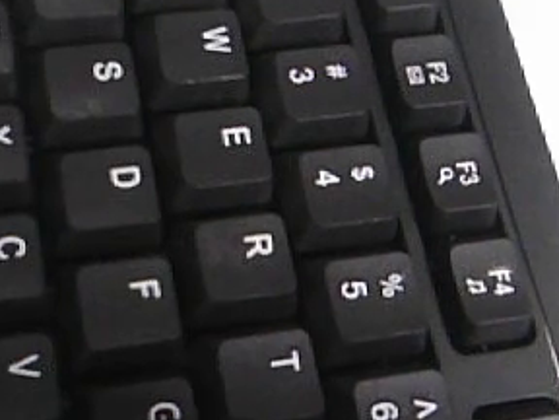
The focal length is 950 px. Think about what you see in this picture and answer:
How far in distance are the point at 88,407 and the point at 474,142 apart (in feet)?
0.251

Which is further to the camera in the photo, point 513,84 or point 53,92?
point 513,84

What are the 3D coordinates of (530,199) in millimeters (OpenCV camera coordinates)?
(41, -2, 163)

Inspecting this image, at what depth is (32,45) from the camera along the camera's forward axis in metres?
0.157

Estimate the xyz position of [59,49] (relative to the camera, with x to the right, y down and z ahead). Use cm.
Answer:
(-3.6, -2.6, 15.5)

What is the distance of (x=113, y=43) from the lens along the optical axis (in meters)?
0.158

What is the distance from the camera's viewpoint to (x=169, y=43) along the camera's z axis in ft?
0.522

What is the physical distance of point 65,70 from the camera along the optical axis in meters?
0.153

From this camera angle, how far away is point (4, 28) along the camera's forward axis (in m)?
0.155

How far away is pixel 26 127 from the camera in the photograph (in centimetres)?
15.1

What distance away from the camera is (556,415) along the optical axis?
0.483ft

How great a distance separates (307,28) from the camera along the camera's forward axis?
0.167 metres

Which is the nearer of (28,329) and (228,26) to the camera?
(28,329)

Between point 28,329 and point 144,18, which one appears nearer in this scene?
point 28,329

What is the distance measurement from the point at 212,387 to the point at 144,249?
0.024 m

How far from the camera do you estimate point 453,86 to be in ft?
0.546

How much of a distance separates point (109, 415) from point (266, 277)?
0.032 meters

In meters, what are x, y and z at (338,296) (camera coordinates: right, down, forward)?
(0.009, 0.013, 0.147)

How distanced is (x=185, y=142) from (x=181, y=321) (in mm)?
29

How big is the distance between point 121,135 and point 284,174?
0.027 metres
